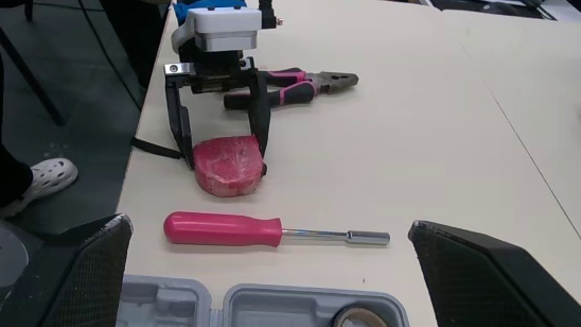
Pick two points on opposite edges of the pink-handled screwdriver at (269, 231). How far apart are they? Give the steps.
Real size ≈ 17.2 cm
Edge pixels: (163, 227), (389, 236)
Size in pixels = √((389 − 163)² + (236 − 227)²) = 226 px
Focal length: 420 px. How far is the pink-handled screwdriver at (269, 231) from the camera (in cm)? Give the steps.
Distance = focal length × real size ÷ size in pixels = 420 × 17.2 ÷ 226 = 32.0 cm
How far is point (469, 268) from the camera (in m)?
0.079
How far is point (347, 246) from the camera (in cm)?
32.1
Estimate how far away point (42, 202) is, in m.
1.129
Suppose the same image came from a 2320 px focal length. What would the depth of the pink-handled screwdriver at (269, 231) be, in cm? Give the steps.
Distance = focal length × real size ÷ size in pixels = 2320 × 17.2 ÷ 226 = 176.6 cm
